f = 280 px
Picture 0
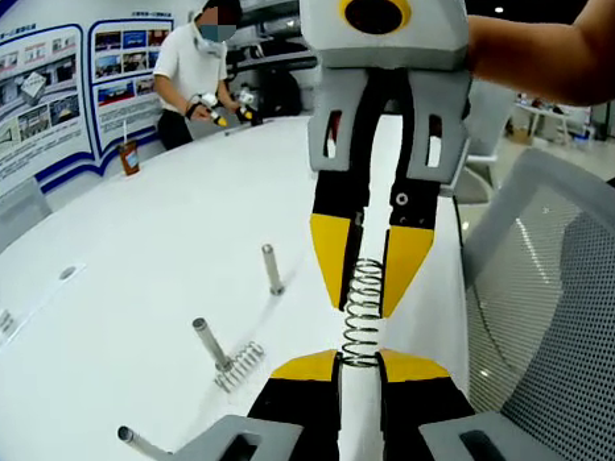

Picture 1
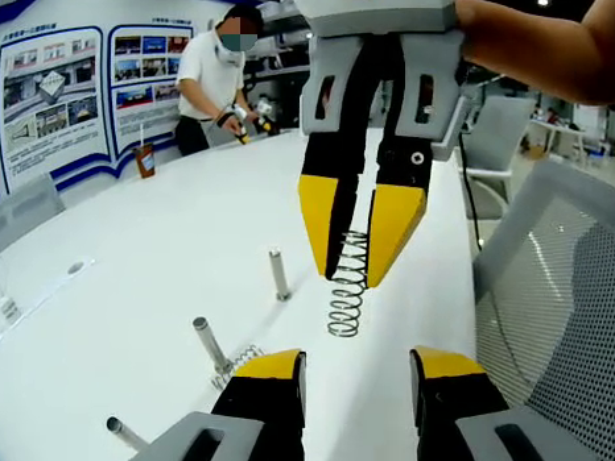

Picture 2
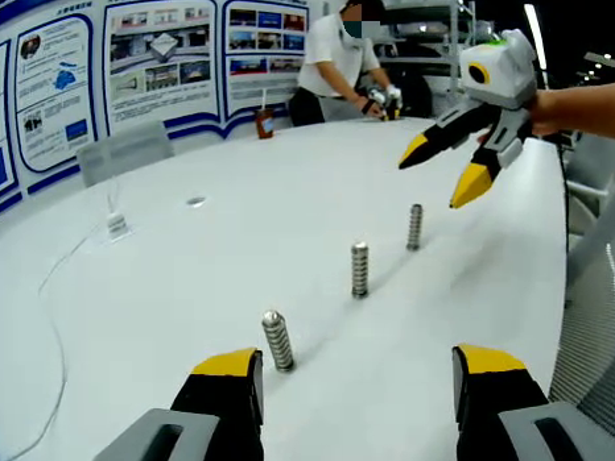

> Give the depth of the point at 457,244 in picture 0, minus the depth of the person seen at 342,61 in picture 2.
-96.1 cm
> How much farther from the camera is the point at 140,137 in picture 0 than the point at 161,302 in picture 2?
179.6 cm
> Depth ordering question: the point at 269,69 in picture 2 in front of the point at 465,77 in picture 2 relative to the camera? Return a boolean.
false
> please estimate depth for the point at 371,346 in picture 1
22.4 cm
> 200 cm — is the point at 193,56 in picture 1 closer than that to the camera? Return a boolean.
true
